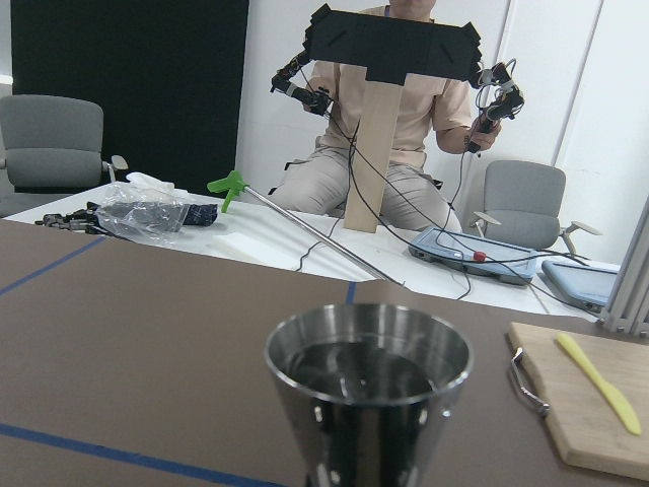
- How far is the surface at (5, 318) from me, looking through this camera? Roughly is fine. Use a full sentence.
- Judging by eye, the surface at (5, 318) is 50 centimetres from the camera.
- what is distance between the surface at (586, 430) and the surface at (523, 18)
Roughly is fine. Use a full sentence.
- Taking depth into account, the surface at (586, 430) and the surface at (523, 18) are 234 centimetres apart.
- What's the distance to the surface at (20, 146) from the camera position? Roughly is fine. Use a full sentence.
- Seen from the camera, the surface at (20, 146) lies at a depth of 214 centimetres.
- Estimate depth: the surface at (586, 430). Roughly is fine. Use a full sentence.
- The surface at (586, 430) has a depth from the camera of 43 centimetres.
- Is the surface at (583, 449) in excess of 80 centimetres from the lens? Write 1 for yes and 0 for no.
- 0
